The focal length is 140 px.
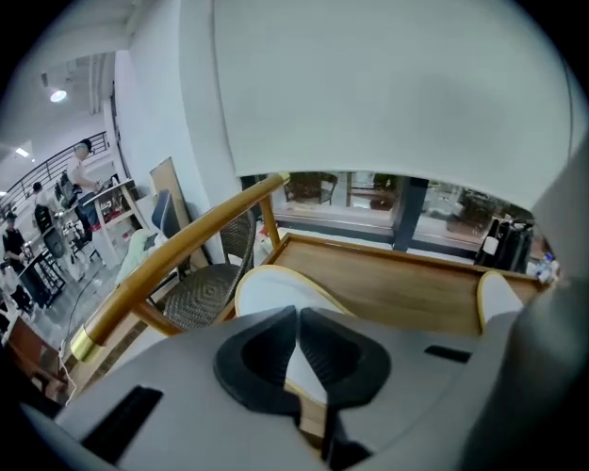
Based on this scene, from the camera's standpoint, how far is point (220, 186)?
2.362 ft

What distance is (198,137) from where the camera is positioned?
537 millimetres

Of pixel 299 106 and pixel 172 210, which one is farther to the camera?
pixel 172 210

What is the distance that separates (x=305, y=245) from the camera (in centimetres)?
29.7

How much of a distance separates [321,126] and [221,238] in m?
0.69

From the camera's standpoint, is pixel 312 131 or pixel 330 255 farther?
pixel 312 131

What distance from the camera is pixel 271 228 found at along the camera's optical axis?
0.28m

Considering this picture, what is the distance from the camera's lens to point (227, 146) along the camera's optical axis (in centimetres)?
68.0

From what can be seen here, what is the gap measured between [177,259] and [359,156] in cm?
58.4

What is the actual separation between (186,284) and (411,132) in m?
1.16

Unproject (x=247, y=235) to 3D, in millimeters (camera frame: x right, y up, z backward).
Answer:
(-197, 2, -577)

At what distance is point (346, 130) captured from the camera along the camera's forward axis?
1.401 feet

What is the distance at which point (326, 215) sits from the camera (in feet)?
3.00

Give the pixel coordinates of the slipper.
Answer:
[263,289]

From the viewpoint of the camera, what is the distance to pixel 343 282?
0.22 m

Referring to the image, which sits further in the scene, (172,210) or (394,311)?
(172,210)

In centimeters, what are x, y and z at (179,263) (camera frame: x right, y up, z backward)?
(-12.4, -3.0, -12.8)

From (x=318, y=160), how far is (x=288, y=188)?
0.60m
